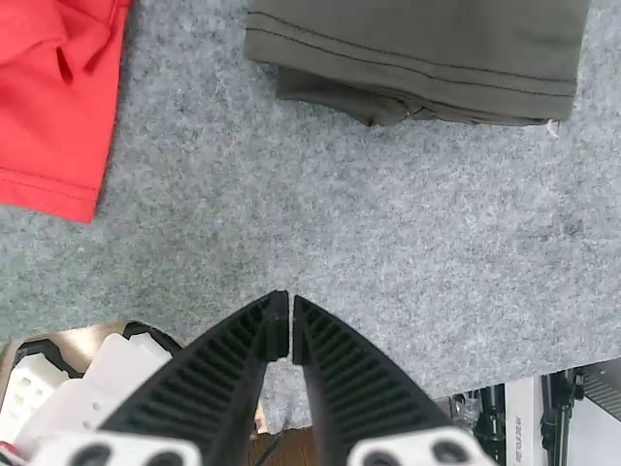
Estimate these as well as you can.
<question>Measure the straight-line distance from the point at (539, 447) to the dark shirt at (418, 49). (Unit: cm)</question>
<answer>I'd say 115.5cm.</answer>
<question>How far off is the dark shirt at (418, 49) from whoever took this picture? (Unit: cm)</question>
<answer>20.4cm from the camera.</answer>
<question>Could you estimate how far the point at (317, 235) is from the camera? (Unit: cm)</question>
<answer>24.5cm from the camera.</answer>
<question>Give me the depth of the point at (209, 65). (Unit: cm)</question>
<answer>Close to 21.3cm.</answer>
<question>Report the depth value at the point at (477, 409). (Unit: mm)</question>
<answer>It's roughly 1187mm from the lens.</answer>
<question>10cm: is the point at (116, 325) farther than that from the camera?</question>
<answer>yes</answer>
